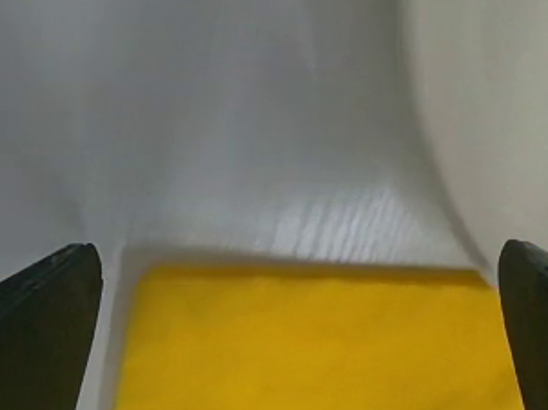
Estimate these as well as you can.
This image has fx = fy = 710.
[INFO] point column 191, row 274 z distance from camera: 163 mm.
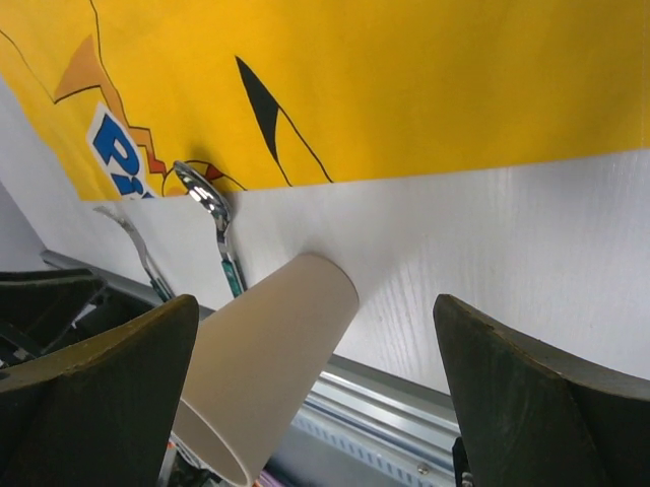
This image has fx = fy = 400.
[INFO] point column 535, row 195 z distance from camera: 165 mm.
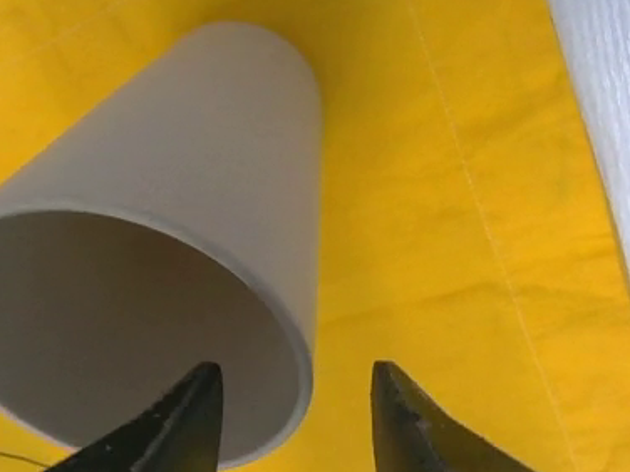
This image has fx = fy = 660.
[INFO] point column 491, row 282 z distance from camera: 259 mm.
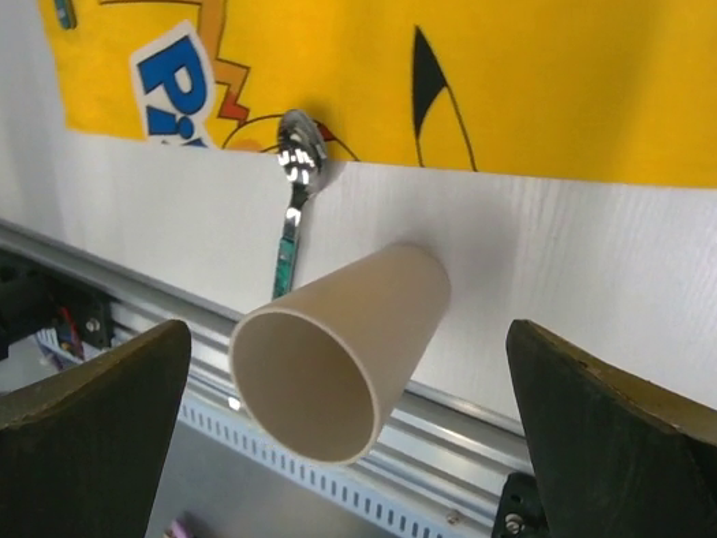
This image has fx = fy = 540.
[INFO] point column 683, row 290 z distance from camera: 274 mm.
